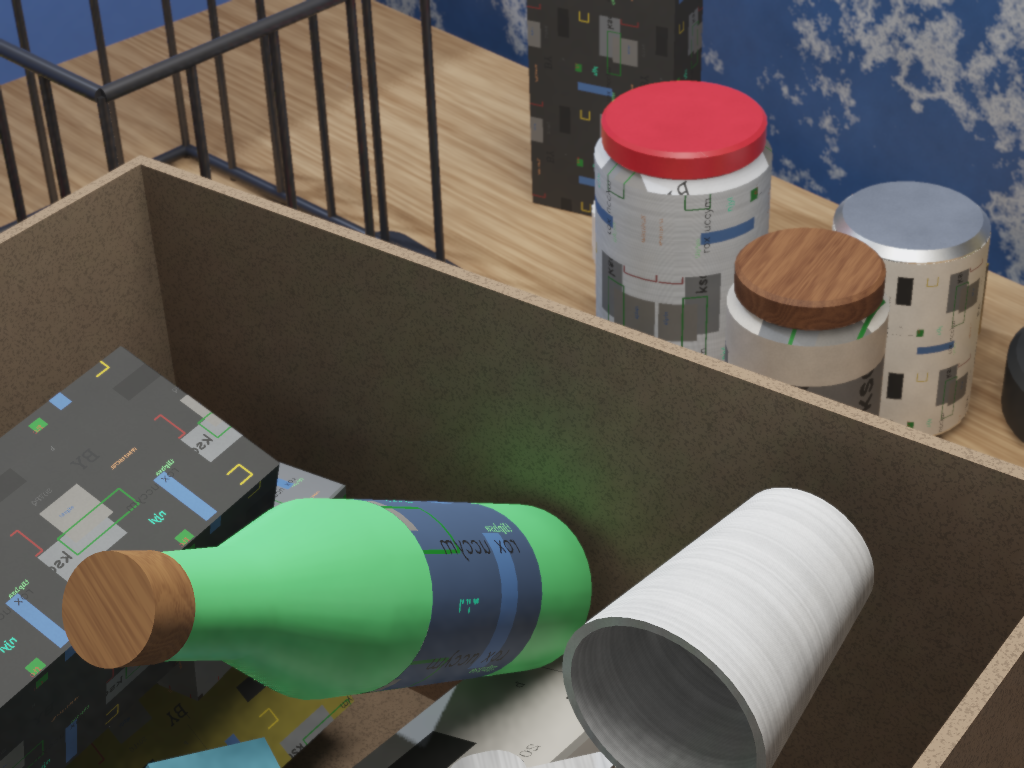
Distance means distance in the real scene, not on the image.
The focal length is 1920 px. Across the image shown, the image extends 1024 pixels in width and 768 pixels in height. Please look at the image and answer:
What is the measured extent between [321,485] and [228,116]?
19.39 inches

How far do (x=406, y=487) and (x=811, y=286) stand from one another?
0.663 feet

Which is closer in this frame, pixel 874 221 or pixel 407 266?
pixel 407 266

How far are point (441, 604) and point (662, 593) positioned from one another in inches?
3.16

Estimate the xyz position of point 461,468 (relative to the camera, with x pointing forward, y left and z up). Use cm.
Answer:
(72.2, 1.9, -3.2)

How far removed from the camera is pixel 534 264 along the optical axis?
43.36 inches

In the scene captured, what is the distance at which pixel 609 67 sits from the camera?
3.548ft

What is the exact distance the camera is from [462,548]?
60.7 centimetres

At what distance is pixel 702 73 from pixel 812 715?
25.36 inches

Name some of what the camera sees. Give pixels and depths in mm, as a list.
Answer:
- can [925,295]: 898 mm
- cup [737,619]: 531 mm

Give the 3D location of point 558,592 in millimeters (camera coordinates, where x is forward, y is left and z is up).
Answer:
(660, -16, -72)

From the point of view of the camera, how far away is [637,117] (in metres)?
0.948

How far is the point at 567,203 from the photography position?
1146 mm

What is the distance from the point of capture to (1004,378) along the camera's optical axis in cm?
96.1

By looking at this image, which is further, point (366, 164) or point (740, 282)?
point (366, 164)

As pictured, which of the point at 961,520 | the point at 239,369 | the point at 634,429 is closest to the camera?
the point at 961,520

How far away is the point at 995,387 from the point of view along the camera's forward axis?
0.987 meters

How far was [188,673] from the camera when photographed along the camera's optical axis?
672 mm
